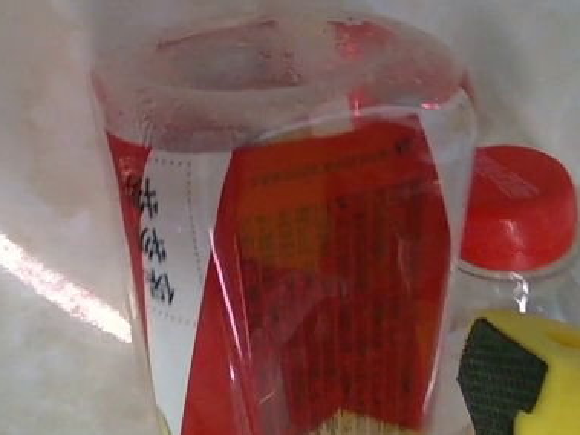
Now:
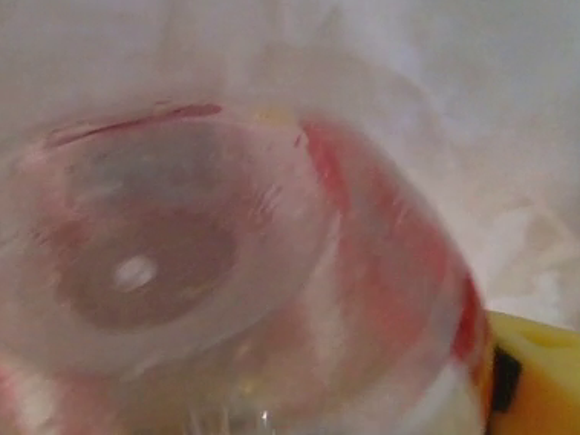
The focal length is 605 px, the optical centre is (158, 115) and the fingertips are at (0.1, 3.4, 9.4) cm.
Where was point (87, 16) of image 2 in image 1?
out of view
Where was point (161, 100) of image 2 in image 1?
[213, 21]
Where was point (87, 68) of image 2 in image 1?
[149, 4]
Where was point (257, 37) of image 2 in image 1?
out of view
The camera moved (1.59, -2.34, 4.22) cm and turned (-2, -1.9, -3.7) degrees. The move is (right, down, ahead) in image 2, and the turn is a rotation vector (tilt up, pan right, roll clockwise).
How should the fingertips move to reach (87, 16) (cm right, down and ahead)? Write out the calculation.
Match in image 1: out of view, so can't triangulate
Depth by eye ≈ 9.6 cm
Right of the camera = (x - centre x) * depth / focal length = (87 - 158) * 9.6 / 605 = -1.1 cm
Down from the camera = (y - centre y) * depth / focal length = (16 - 115) * 9.6 / 605 = -1.6 cm
Offset = (right, down, depth) - fingertips = (-1.1, -1.6, 9.6) - (0.1, 3.4, 9.4) = (-1.2, -5.0, 0.2) cm
If I closed now, would that point be between the fingertips? no
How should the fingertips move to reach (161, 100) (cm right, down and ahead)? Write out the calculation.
Match in image 1: (213, 21)
Lens distortion: small
Corrected for the turn = (213, 21) rotated by (2, 1.9, 3.7) degrees = (240, 3)
Shift in y = 3 - 100 = -97 px
Pixels from centre = 3 - 115 = -112 px
Depth = (focal length * move down - pixels from centre * move ahead) / shift = (605 * (-2.34) - (-112) * 4.22) / (-97) = (-1415.7 - (-472.64)) / (-97) = -943.06 / (-97) = 9.7 cm
Right of the camera = (x - centre x) * depth / focal length = (161 - 158) * 9.7 / 605 = 0.0 cm
Down from the camera = (y - centre y) * depth / focal length = (100 - 115) * 9.7 / 605 = -0.2 cm
Offset = (right, down, depth) - fingertips = (0.0, -0.2, 9.7) - (0.1, 3.4, 9.4) = (-0.1, -3.6, 0.3) cm
If I closed now, would that point be between the fingertips? no
